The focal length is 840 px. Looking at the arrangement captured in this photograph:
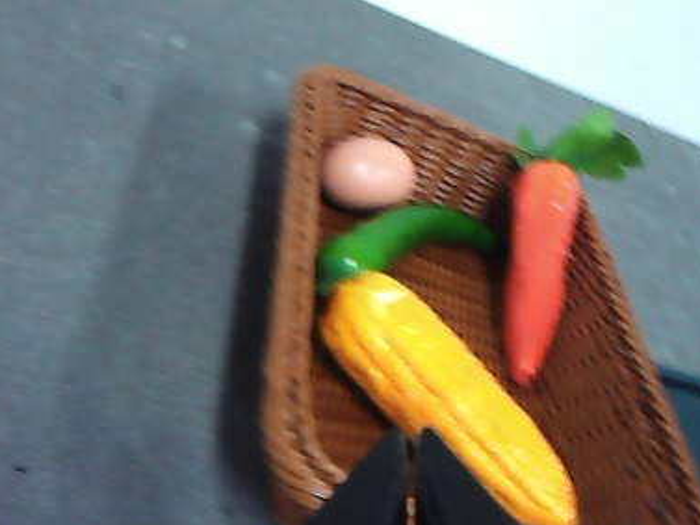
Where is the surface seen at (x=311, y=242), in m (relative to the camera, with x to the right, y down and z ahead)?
(-0.016, -0.009, 0.357)

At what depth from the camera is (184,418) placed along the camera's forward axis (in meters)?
0.348

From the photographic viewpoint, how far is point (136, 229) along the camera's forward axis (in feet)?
1.365

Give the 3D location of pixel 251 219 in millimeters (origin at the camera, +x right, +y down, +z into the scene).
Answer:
(-53, -23, 460)

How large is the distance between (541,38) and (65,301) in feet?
1.927

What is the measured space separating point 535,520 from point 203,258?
0.200 metres

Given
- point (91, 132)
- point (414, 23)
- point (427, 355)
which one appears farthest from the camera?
point (414, 23)

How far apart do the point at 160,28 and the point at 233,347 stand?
0.892 ft

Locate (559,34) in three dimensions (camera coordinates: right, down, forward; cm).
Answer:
(20.4, -22.3, 80.8)

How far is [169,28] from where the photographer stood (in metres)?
0.570

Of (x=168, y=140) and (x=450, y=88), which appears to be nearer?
(x=168, y=140)

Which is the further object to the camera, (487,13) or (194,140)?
(487,13)

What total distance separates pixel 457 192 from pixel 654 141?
1.354ft

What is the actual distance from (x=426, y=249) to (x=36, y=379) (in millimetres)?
234

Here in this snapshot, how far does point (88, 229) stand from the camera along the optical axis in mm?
402

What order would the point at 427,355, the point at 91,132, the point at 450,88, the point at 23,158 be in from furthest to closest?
1. the point at 450,88
2. the point at 91,132
3. the point at 23,158
4. the point at 427,355

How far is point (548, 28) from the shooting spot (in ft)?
2.633

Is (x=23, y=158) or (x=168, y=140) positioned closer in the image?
(x=23, y=158)

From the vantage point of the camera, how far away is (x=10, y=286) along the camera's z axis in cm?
35.8

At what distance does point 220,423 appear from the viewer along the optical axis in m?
0.354

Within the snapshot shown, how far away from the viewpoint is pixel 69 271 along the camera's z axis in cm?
37.8

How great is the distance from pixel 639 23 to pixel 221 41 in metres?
0.438

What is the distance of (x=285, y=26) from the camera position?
65.2 cm
